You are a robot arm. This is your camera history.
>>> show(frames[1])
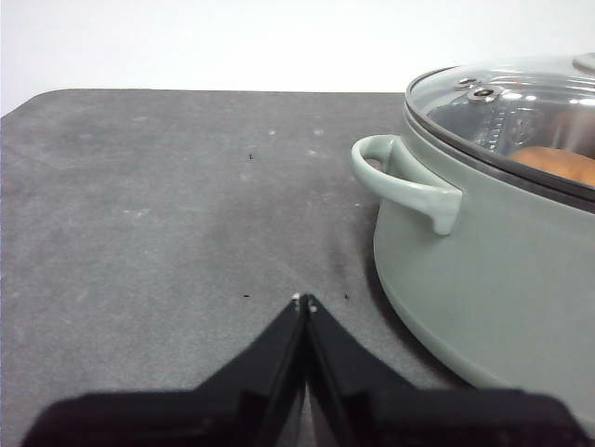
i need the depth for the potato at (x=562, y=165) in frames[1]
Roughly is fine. 0.27 m
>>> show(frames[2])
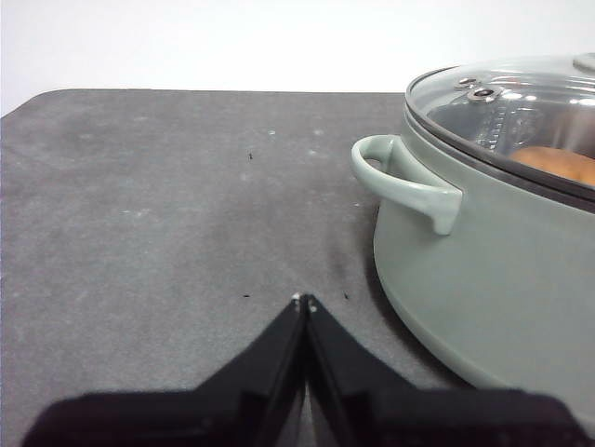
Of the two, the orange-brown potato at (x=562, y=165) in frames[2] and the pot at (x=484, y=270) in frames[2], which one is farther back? the orange-brown potato
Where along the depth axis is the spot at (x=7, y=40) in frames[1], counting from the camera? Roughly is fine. 0.65 m
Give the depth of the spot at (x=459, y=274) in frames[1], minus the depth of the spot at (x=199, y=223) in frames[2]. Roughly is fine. -0.17 m
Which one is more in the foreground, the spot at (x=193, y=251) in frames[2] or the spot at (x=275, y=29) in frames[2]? the spot at (x=193, y=251) in frames[2]
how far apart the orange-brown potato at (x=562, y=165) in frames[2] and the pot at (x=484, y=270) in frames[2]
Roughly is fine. 0.13 m
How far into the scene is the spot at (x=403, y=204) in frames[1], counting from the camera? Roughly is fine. 0.20 m
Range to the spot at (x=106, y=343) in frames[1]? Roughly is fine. 0.26 m
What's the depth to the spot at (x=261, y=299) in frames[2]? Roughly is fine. 0.30 m
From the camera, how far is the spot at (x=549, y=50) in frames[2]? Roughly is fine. 0.75 m
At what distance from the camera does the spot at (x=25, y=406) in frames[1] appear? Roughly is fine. 0.23 m
